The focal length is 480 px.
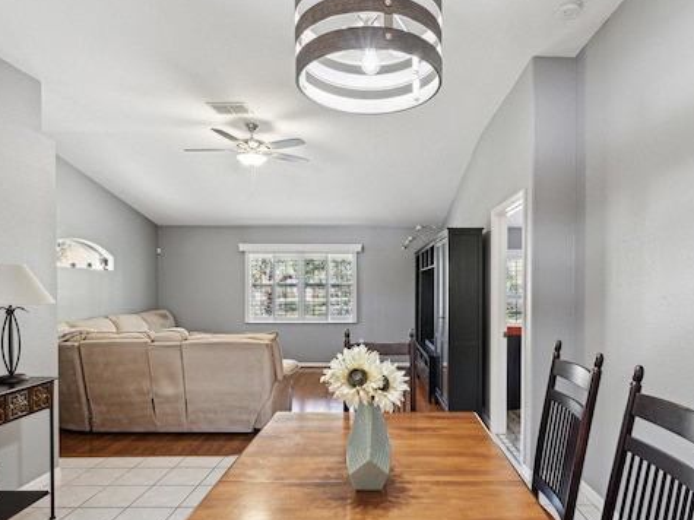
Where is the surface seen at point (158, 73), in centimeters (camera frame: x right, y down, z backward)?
(-134, -132, -366)

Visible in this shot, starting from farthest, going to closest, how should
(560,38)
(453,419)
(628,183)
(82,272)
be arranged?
(82,272), (560,38), (628,183), (453,419)

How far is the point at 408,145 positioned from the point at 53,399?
3.84m

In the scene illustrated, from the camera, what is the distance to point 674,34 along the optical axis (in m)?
2.05

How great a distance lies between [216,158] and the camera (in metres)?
5.97

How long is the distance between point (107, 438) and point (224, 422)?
1.04 m

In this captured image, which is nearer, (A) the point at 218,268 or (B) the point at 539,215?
(B) the point at 539,215

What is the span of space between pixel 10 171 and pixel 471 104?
10.8 ft

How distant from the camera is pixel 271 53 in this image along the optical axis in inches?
130

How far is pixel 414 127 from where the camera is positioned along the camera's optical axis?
4.69m

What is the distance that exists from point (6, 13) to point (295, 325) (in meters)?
6.29

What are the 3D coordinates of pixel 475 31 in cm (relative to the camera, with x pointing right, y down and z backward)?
(77, -134, -286)

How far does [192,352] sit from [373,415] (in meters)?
3.44

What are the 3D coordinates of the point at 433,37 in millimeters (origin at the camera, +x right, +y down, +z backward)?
(245, -619, -1362)

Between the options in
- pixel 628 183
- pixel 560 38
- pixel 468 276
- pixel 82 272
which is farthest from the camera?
pixel 82 272

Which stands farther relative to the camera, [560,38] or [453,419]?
[560,38]

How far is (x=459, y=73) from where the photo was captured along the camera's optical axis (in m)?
3.44

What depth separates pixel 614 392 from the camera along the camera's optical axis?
95.8 inches

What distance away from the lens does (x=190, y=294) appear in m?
8.72

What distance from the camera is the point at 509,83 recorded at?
352 centimetres

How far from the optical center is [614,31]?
257 centimetres

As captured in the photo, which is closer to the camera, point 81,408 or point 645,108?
point 645,108

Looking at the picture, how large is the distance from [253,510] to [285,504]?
83 millimetres
